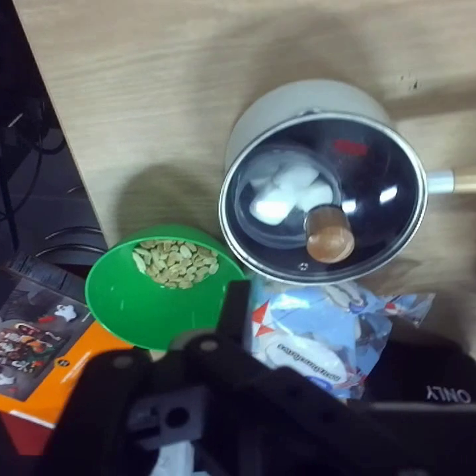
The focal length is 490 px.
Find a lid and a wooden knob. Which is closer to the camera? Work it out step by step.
Lid: pixel (324, 190), depth: about 39.6 cm
Wooden knob: pixel (330, 243), depth: about 34.5 cm
Comparison: 34.5 < 39.6
Closer to the camera: wooden knob
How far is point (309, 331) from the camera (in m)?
0.488
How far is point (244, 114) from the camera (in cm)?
41.0
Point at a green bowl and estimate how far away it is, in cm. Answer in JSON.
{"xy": [145, 311], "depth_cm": 49.5}
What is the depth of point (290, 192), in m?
0.396
